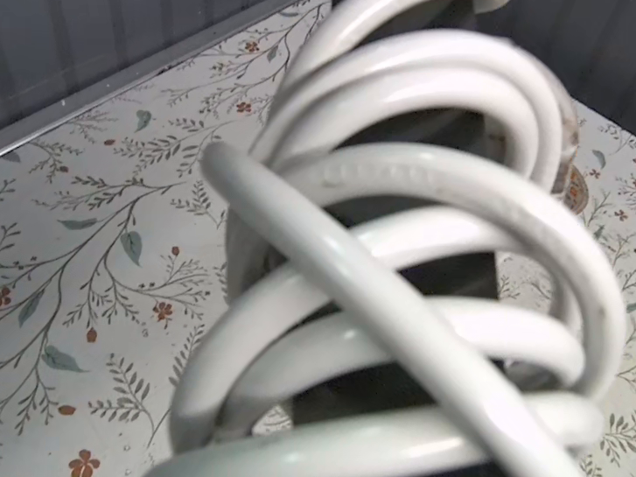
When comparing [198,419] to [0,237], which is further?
[0,237]

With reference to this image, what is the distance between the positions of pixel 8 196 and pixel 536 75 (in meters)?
0.473

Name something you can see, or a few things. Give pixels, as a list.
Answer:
- thick white cord [375, 253]

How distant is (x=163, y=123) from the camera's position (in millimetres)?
555

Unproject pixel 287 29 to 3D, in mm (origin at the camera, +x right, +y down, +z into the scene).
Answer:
(-30, -219, 667)

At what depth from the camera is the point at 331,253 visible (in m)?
0.070

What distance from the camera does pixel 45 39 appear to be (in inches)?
21.16

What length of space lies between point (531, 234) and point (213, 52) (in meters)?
0.591

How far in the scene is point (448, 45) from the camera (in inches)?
3.63

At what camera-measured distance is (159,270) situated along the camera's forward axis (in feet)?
1.522

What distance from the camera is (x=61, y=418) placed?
0.391 meters

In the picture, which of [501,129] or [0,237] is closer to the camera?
[501,129]

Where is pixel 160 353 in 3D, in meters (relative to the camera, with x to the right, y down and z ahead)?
(-0.104, 0.074, 0.424)

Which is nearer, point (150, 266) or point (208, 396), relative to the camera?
point (208, 396)

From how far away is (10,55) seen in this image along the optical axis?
522 mm

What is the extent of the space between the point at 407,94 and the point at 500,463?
0.050 meters

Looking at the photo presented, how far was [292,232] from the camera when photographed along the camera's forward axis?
73 millimetres

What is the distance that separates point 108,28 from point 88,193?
17.2 centimetres
